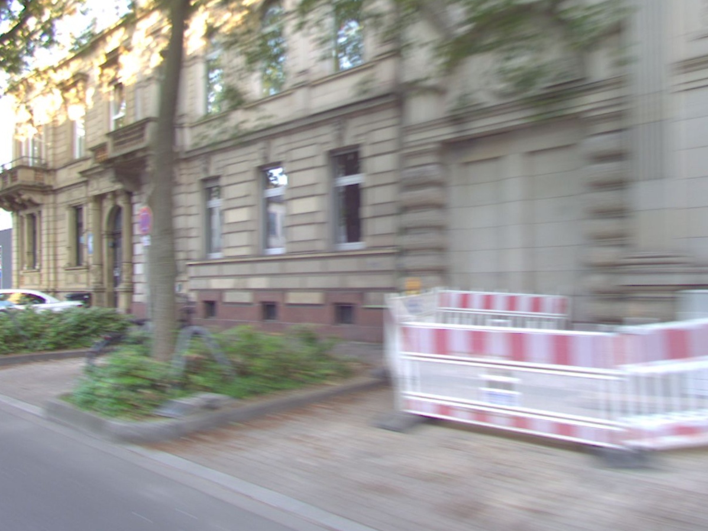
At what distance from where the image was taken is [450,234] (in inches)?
437

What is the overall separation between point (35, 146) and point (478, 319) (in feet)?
70.4

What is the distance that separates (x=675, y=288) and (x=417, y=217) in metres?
4.65

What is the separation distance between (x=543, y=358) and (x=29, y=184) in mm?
23338

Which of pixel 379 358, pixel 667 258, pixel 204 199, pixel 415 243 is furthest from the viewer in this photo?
pixel 204 199

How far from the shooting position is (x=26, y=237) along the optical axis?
83.1ft

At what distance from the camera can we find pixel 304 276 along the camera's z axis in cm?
1342

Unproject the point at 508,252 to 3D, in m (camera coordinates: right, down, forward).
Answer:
(2.72, -0.22, 10.31)

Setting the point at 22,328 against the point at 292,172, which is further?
the point at 292,172

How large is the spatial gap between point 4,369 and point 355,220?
10247 millimetres

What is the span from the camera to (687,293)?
26.3 feet

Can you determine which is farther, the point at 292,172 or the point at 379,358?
the point at 292,172

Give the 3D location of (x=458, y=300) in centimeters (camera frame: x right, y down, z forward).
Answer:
(181, 59, 1016)

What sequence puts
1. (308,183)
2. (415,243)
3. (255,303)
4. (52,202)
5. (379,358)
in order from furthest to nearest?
(52,202) → (255,303) → (308,183) → (415,243) → (379,358)

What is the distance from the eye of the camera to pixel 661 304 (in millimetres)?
8036

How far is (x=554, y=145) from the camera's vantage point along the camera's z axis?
9.73m

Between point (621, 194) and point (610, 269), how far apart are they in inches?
42.7

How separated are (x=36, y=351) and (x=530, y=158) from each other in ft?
32.7

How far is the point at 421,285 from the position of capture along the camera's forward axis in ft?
36.1

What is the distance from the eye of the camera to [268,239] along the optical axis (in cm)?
1502

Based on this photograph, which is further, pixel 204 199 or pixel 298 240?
pixel 204 199

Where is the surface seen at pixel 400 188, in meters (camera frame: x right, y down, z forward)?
(0.93, -1.47, 11.62)

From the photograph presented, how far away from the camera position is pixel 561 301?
9.48 m
